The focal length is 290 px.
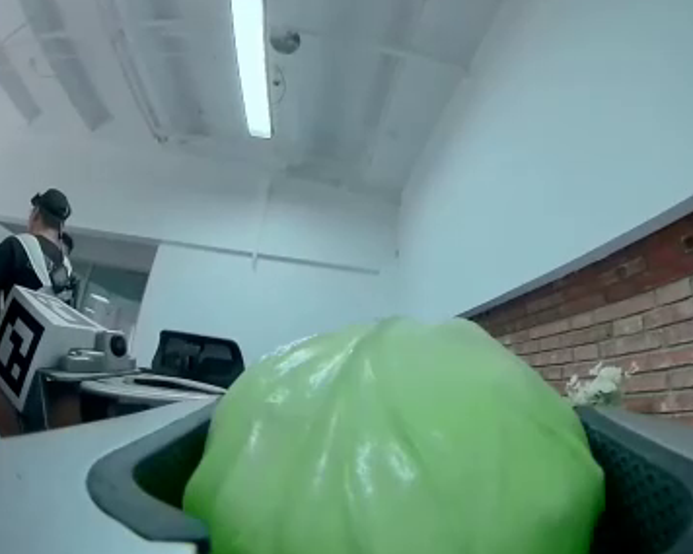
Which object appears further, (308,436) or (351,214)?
(351,214)

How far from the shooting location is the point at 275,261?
2962 mm

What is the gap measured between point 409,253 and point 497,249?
1440 millimetres

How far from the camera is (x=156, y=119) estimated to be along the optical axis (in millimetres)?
2868

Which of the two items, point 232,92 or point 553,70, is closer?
point 553,70

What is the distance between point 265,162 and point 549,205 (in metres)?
3.055

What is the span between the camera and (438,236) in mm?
1984

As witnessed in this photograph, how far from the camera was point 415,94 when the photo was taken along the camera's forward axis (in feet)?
6.743

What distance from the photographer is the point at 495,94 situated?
52.53 inches

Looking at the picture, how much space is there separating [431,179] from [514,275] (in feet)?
4.796

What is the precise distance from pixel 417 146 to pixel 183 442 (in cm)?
291.7

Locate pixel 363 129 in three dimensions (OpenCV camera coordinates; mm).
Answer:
(126, -1404, 2613)

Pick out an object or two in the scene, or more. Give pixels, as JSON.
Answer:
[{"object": "cabbage", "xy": [394, 506]}]

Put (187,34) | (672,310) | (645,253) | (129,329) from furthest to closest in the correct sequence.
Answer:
(129,329) → (187,34) → (645,253) → (672,310)

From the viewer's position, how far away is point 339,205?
3240mm

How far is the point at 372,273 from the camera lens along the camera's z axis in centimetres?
303.3

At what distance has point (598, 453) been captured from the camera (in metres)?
0.062

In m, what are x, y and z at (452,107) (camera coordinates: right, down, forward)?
(0.780, -1.313, 1.962)
